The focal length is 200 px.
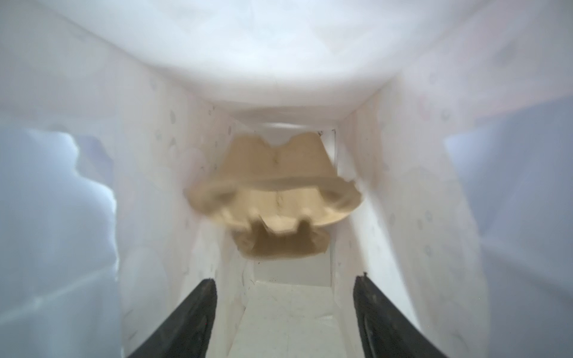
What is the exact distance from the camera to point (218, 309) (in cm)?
16.6

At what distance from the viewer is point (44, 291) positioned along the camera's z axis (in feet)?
0.187

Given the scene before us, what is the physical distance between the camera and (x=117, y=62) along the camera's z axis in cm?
6.9

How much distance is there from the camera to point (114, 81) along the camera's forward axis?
2.75 inches
